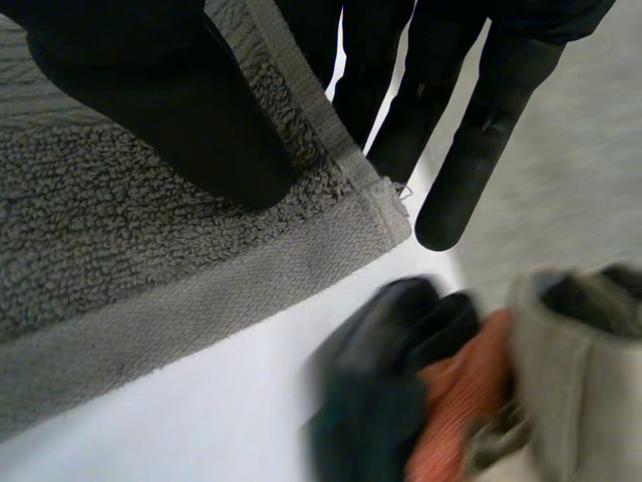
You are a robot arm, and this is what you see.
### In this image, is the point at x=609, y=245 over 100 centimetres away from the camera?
nope

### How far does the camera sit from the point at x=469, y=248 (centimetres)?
60 centimetres, roughly.

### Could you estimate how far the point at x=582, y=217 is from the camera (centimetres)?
Roughly 52 centimetres.

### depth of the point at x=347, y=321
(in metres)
Somewhere near 0.31 metres.

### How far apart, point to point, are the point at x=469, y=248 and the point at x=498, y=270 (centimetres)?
I'd say 5 centimetres.

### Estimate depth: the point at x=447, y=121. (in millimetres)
567 millimetres, roughly.

